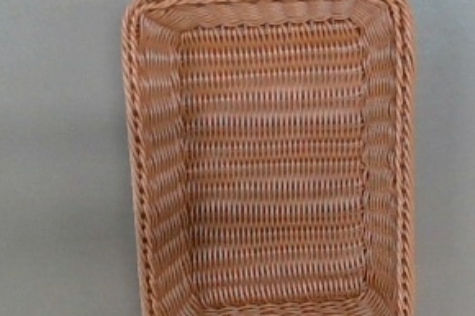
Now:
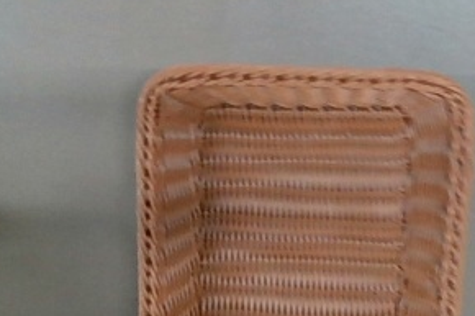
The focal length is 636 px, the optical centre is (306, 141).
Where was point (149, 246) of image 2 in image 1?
[139, 151]
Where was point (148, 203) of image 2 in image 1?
[135, 114]
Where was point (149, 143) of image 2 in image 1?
[133, 60]
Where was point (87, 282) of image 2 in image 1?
[87, 196]
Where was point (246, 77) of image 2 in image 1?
out of view
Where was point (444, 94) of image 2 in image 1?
out of view
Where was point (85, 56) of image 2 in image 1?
out of view
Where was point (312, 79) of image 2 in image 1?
out of view
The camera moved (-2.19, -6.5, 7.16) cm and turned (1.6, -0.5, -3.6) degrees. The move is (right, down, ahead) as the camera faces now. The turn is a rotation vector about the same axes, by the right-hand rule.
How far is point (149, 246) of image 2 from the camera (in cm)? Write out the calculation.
Match in image 1: (139, 151)
Lens distortion: small
Corrected for the turn = (139, 151) rotated by (-1.6, 0.5, 3.6) degrees = (144, 158)
Disparity in y = 158 - 246 = -88 px
Pixels from centre = 158 - 141 = 17 px
Depth = (focal length * move down - pixels from centre * move ahead) / disparity = (636 * (-6.5) - 17 * 7.16) / (-88) = (-4134 - 121.72) / (-88) = -4255.72 / (-88) = 48.4 cm
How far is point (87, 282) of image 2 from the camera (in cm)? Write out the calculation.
Match in image 1: (87, 196)
Lens distortion: small
Corrected for the turn = (87, 196) rotated by (-1.6, 0.5, 3.6) degrees = (89, 200)
Disparity in y = 200 - 282 = -82 px
Pixels from centre = 200 - 141 = 59 px
Depth = (focal length * move down - pixels from centre * move ahead) / disparity = (636 * (-6.5) - 59 * 7.16) / (-82) = (-4134 - 422.44) / (-82) = -4556.44 / (-82) = 55.6 cm
